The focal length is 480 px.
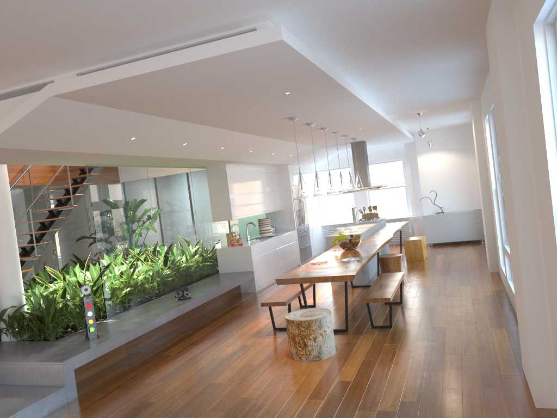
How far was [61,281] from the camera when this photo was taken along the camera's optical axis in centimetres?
644

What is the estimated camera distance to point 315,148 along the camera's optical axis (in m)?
10.3

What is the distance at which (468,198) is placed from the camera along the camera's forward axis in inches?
445

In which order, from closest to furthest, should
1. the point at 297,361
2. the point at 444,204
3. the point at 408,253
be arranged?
the point at 297,361, the point at 408,253, the point at 444,204

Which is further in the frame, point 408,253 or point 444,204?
point 444,204

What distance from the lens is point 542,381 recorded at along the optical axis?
125 inches

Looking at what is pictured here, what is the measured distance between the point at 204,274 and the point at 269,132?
274cm

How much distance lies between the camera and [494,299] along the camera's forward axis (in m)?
6.03

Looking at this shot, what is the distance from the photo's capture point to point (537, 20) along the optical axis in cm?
245

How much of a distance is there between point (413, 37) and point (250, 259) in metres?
5.32

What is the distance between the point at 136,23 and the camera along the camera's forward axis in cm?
281

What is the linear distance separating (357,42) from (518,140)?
4.57 ft

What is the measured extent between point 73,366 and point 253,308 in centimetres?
312

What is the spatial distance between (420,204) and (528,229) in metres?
9.19

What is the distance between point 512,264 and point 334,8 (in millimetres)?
2349

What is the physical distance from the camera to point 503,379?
371cm

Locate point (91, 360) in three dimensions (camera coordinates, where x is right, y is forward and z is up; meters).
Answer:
(-1.79, 4.63, -1.45)

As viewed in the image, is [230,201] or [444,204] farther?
[444,204]

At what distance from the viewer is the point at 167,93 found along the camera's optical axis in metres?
3.86

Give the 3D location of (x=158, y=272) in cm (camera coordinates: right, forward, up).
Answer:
(-173, 691, -91)

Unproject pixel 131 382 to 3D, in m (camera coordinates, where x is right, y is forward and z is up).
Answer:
(-1.42, 4.64, -1.67)

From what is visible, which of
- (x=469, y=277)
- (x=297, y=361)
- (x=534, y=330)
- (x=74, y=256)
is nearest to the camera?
(x=534, y=330)

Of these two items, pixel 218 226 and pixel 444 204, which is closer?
pixel 218 226
